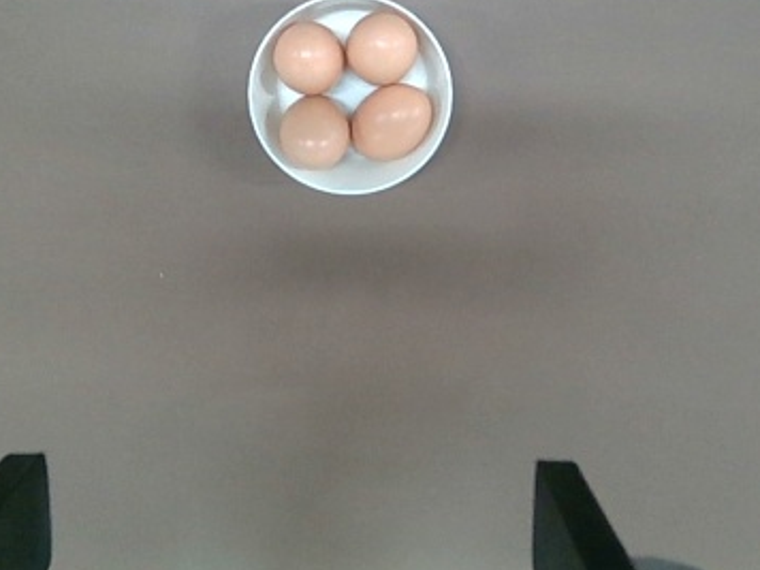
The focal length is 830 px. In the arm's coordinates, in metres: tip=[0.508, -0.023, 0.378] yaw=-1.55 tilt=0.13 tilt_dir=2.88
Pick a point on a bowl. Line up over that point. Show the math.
Bowl: at (353, 95)
Going straight down, the gripper lands at: (349, 141)
Offset right in the picture ≈ 0.002 m
Offset up in the picture ≈ 0.026 m
Picture right, in the arm's axes = (cos(yaw), sin(yaw)) = (cos(-1.55), sin(-1.55)) = (0.021, -1.000)
Picture up, in the arm's axes = (-sin(yaw), cos(yaw)) = (1.000, 0.021)
Move = offset right · picture right + offset up · picture up = 0.002 · (0.021, -1.000) + 0.026 · (1.000, 0.021) = (0.026, -0.001) m
New position = tip + move = (0.508, -0.023) + (0.026, -0.001) = (0.534, -0.024) m
Length of the move = √(0.026² + (-0.001)²) = 0.026 m
Lined up before the move (within 0.02 m)? 0.026 ≥ 0.02, so no
